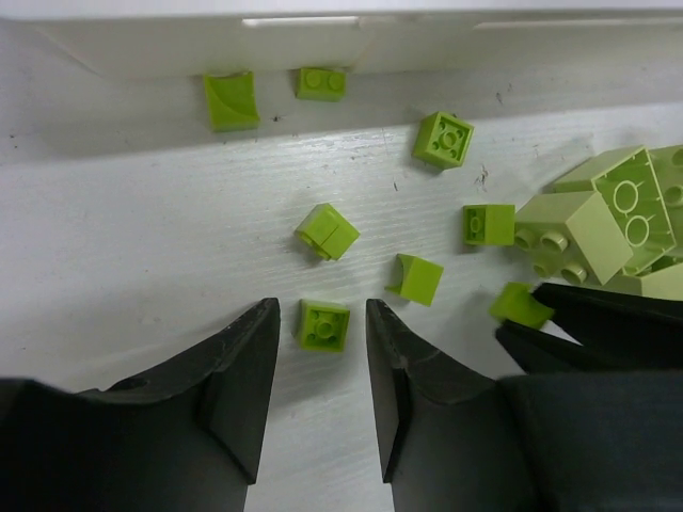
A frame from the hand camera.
**Question:** Looking from the bottom of the picture upward, is the green lego @ 444,136 seen earlier than the lime green brick @ 421,274? Format: JSON
**Answer:** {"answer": "no"}

**Question:** Bucketing x into two bins where bin 0 is the left half, which does the green lego @ 444,136 fall in, column 0 or column 1? Format: JSON
**Answer:** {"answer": "column 1"}

